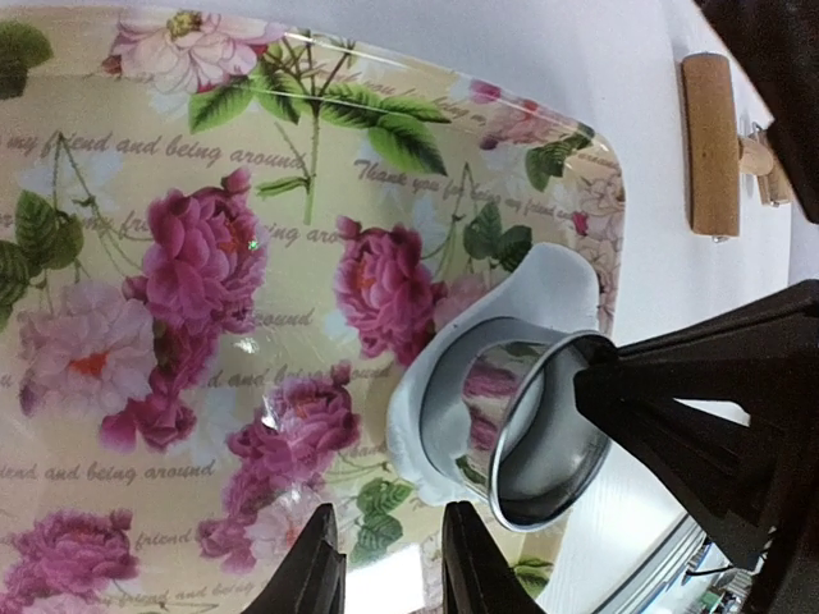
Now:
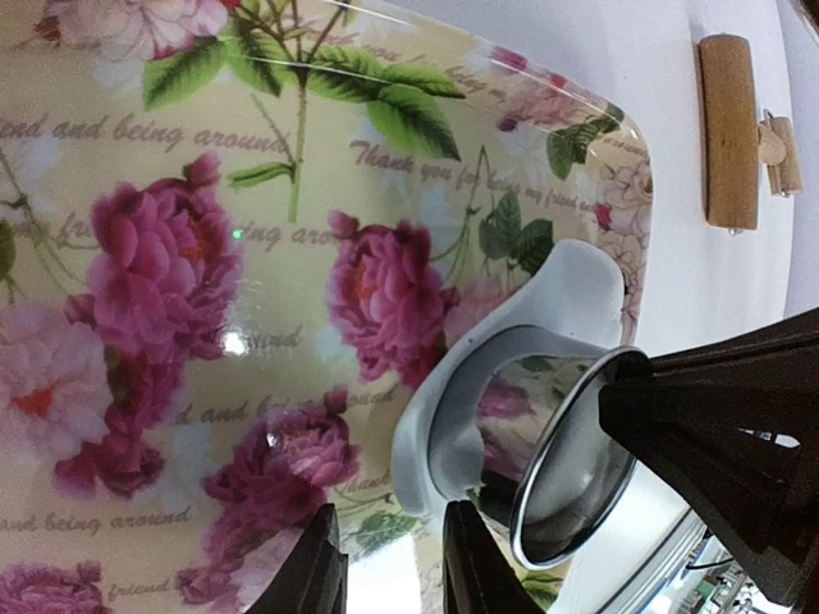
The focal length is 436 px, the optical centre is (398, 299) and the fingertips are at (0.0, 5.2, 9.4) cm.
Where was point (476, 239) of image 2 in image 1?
[461, 242]
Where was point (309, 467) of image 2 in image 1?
[316, 431]
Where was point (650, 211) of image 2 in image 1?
[623, 218]
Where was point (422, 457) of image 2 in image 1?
[415, 427]
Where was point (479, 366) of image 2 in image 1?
[464, 349]
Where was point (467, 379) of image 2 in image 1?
[454, 360]
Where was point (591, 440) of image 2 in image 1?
[576, 423]
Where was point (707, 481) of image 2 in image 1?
[674, 457]
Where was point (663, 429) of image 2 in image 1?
[633, 414]
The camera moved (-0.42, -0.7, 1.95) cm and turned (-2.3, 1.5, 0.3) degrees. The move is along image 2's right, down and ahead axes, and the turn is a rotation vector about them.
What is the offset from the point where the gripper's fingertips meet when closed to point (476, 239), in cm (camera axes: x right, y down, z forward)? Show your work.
Same point in image 1: (461, 242)
Lens distortion: small
With the camera's turn undone = (461, 242) rotated by (2.3, -1.5, -0.3) degrees = (449, 224)
Shift in x = 449 - 476 = -27 px
Pixels from centre = 449 - 398 = 51 px
Depth = (focal length · move right - pixels from centre · move ahead) / shift = (436 · (-0.42) - 51 · 1.95) / (-27) = (-183.12 - 99.45) / (-27) = -282.57 / (-27) = 10.5 cm
Right of the camera = (x - centre x) · depth / focal length = (476 - 398) · 10.5 / 436 = 1.9 cm
Down from the camera = (y - centre y) · depth / focal length = (239 - 299) · 10.5 / 436 = -1.4 cm
From the fingertips = (right, down, depth) - fingertips = (1.9, -1.4, 10.5) - (0.0, 5.2, 9.4) = (1.9, -6.6, 1.1) cm
Between the fingers? no
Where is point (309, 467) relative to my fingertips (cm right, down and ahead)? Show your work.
Same point in image 1: (316, 431)
Lens distortion: small
With the camera's turn undone = (316, 431) rotated by (2.3, -1.5, -0.3) degrees = (306, 413)
Shift in y = 413 - 467 = -54 px
Pixels from centre = 413 - 299 = 114 px
Depth = (focal length · move down - pixels from centre · move ahead) / shift = (436 · (-0.7) - 114 · 1.95) / (-54) = (-305.2 - 222.3) / (-54) = -527.5 / (-54) = 9.8 cm
Right of the camera ≈ -2.1 cm
Down from the camera ≈ 4.0 cm
From the fingertips = (right, down, depth) - fingertips = (-2.1, 4.0, 9.8) - (0.0, 5.2, 9.4) = (-2.1, -1.2, 0.4) cm
Between the fingers? maybe
